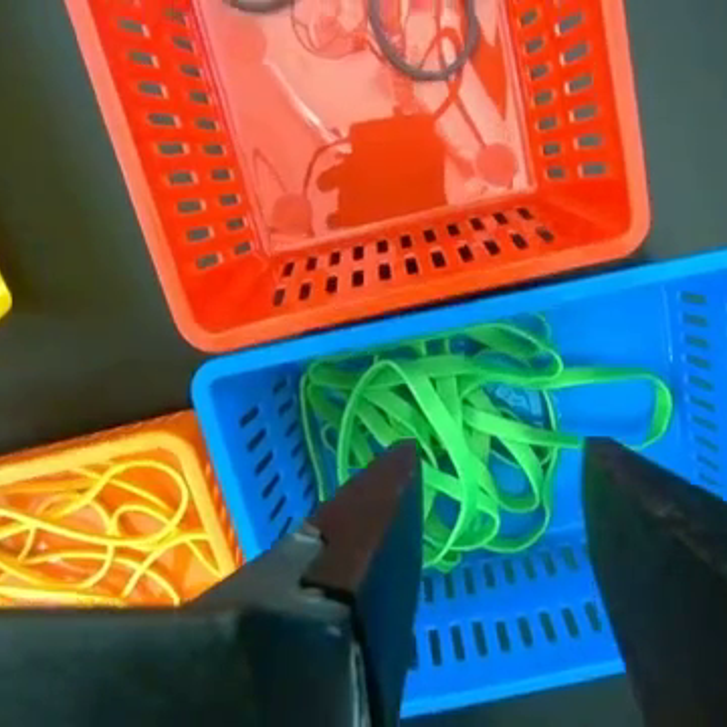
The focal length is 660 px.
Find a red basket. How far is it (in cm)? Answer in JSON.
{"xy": [354, 192], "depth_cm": 20.0}
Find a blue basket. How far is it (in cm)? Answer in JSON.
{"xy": [703, 316], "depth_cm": 20.1}
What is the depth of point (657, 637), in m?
0.076
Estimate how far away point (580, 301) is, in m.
0.212
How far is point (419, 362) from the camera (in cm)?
19.9
